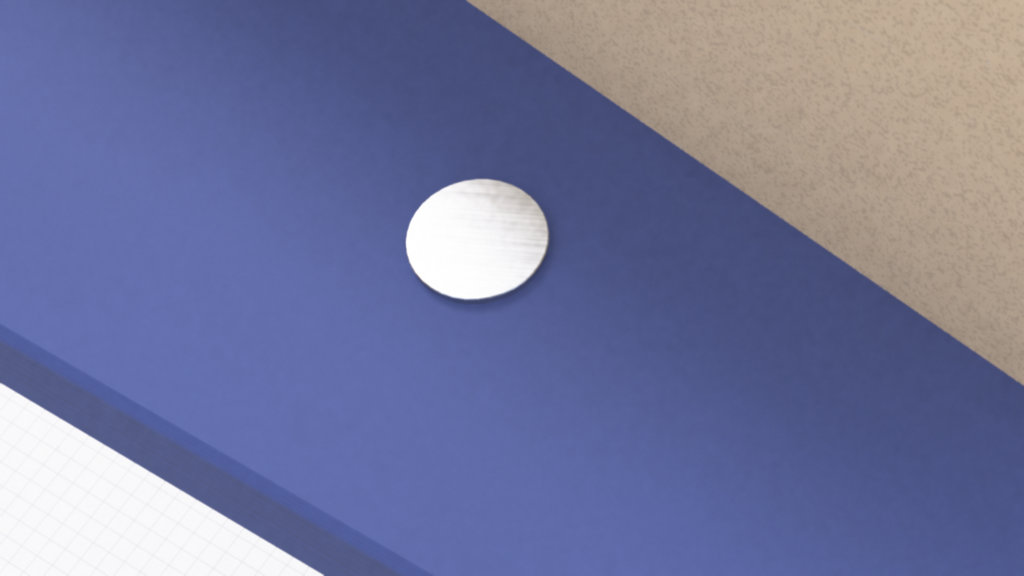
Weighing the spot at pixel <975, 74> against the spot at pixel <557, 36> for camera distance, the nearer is the spot at pixel <975, 74>.
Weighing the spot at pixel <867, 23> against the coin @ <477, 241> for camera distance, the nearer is the spot at pixel <867, 23>.
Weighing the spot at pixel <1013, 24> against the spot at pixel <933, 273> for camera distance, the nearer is the spot at pixel <1013, 24>.
